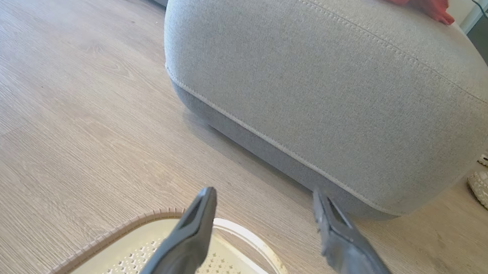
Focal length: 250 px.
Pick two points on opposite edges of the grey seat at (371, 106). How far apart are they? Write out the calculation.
Actual size ≈ 55.4 cm
Edges: (164, 35), (487, 147)
Size in the image = √((487 - 164)² + (147 - 35)²) = 342 px
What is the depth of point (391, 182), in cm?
38.8
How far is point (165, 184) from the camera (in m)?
0.458
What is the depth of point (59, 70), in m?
0.557
